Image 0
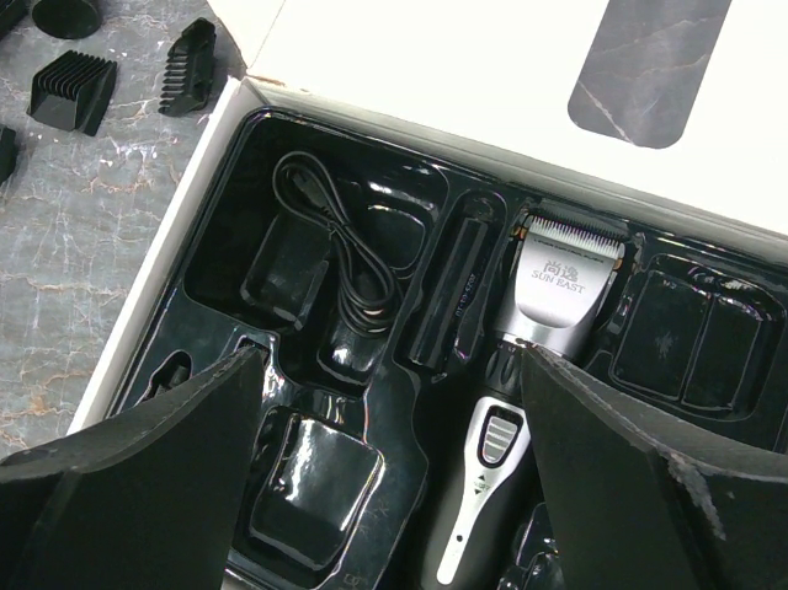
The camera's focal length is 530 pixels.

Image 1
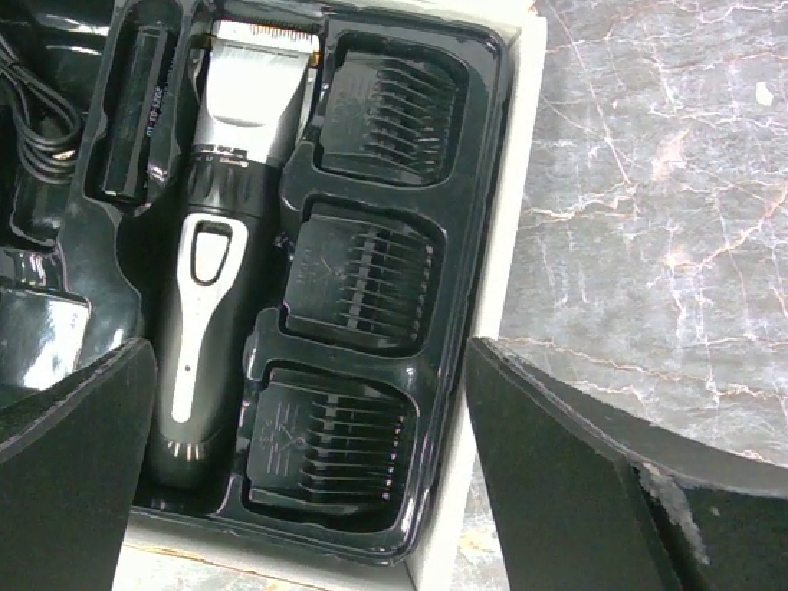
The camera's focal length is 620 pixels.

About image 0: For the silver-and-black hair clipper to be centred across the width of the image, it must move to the left.
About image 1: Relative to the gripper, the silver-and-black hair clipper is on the left.
